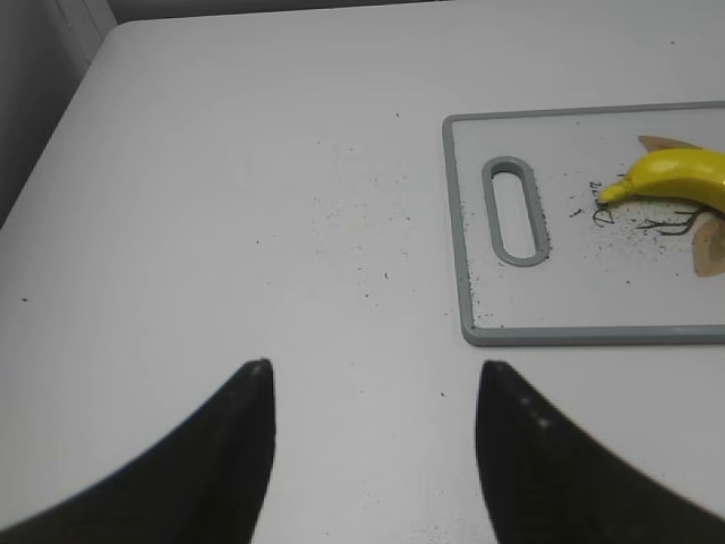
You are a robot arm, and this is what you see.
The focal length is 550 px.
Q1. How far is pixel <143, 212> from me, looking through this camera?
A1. Maybe 46 cm.

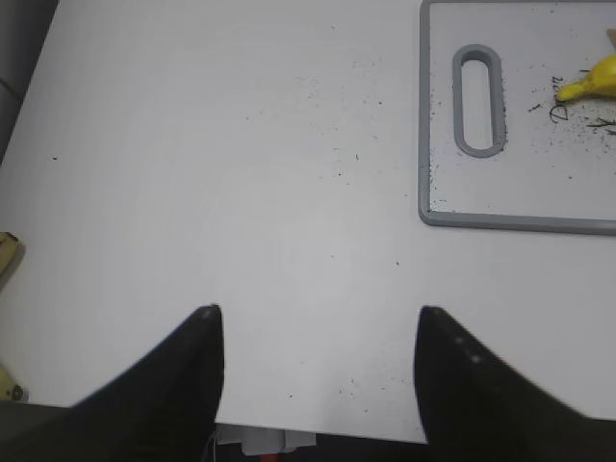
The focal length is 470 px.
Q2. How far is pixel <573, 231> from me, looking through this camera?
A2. Maybe 36 cm.

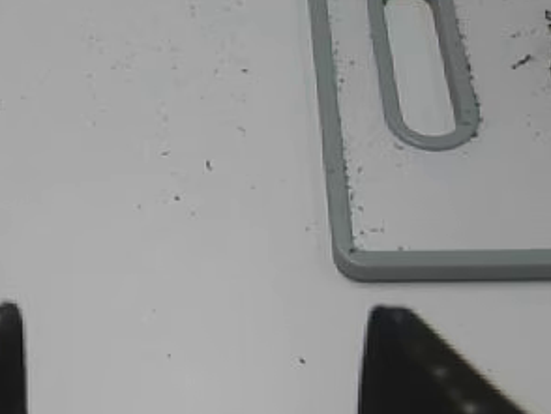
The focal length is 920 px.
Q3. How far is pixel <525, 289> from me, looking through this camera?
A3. Maybe 37 cm.

